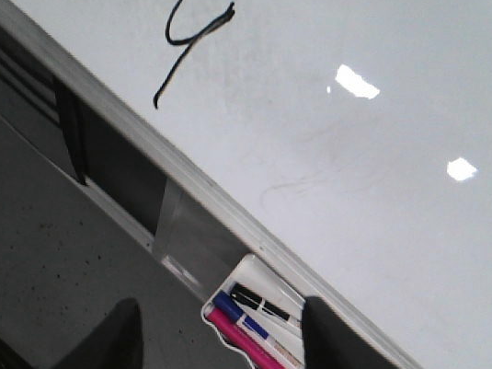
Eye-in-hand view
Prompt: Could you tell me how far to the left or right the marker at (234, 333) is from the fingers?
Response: right 1.1 cm

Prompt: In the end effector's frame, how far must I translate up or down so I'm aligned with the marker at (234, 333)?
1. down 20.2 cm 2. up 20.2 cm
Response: 1

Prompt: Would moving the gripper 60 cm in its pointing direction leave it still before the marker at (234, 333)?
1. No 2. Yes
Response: 1

